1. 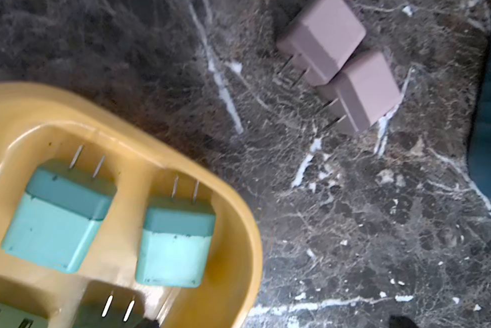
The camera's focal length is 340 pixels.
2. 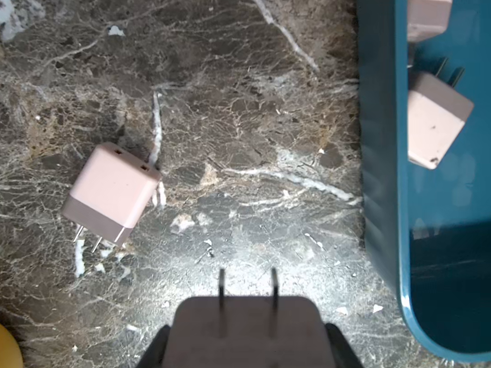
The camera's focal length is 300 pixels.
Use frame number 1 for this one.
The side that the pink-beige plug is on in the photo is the right.
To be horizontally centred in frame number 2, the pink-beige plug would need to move right.
